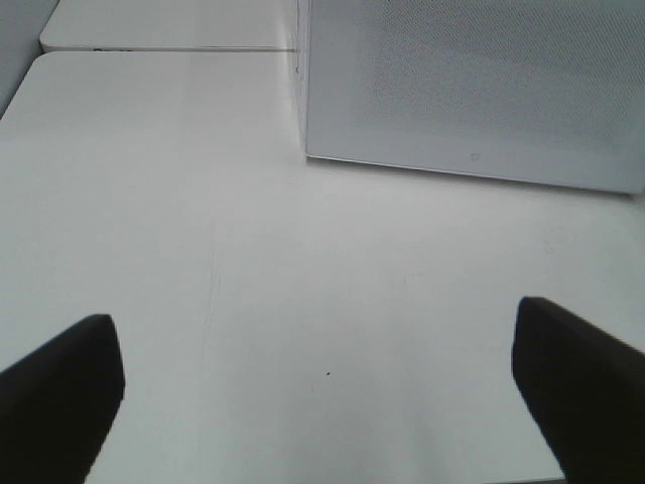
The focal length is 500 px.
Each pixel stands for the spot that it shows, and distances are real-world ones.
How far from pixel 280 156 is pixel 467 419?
12.82 inches

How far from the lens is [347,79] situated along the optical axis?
461 millimetres

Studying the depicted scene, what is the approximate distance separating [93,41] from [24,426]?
2.422ft

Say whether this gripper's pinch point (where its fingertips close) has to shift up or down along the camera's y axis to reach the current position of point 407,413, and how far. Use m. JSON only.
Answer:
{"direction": "down", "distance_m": 0.110}

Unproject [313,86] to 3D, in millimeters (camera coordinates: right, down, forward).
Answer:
(-6, -126, 469)

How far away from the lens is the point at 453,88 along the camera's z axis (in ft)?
1.552

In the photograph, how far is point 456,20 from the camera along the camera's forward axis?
424 millimetres

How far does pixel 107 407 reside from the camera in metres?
0.113

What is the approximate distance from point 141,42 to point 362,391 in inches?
22.90

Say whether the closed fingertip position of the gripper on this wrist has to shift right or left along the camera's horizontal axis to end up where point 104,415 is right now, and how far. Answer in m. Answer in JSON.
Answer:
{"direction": "left", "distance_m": 0.048}

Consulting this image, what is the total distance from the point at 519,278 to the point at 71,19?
718mm

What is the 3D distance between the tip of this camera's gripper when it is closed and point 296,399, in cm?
27.0

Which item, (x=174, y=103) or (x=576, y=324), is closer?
(x=576, y=324)

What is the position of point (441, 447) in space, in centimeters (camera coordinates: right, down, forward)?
(8.5, 15.9, 35.1)

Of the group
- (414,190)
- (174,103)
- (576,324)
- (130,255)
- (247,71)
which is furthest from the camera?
(247,71)

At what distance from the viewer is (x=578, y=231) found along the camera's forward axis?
491 millimetres

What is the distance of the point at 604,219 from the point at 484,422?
0.261 meters

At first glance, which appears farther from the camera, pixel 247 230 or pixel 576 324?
pixel 247 230

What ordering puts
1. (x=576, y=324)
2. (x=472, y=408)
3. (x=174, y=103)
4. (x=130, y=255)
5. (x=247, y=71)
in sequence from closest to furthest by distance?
(x=576, y=324), (x=472, y=408), (x=130, y=255), (x=174, y=103), (x=247, y=71)

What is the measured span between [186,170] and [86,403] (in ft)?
1.479

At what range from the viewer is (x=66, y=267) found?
0.445 metres

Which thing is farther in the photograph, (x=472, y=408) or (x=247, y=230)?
(x=247, y=230)

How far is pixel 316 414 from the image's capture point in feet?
1.191

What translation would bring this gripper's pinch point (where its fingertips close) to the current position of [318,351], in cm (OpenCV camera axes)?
(-0.1, 7.3, 27.7)

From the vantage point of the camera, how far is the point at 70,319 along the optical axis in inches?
16.17

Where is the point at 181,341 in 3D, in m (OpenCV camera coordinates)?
(-0.111, 0.097, 0.400)

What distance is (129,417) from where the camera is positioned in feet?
1.174
